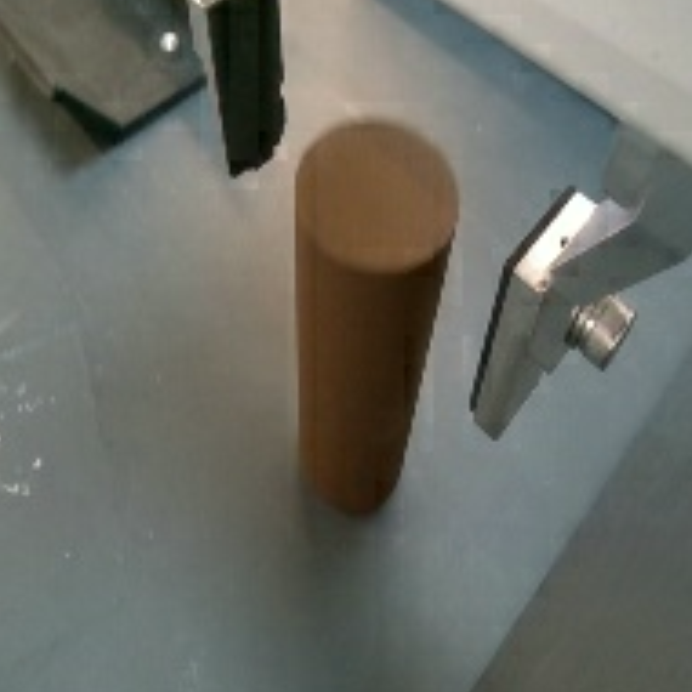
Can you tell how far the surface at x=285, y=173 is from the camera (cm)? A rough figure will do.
around 29 centimeters

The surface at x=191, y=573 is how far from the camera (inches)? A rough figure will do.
around 8 inches

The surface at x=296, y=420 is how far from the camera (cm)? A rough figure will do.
around 22 centimeters

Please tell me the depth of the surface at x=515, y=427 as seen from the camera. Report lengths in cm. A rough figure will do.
around 23 centimeters

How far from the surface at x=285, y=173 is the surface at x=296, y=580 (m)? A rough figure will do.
around 0.16 meters

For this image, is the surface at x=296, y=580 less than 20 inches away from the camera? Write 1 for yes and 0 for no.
1

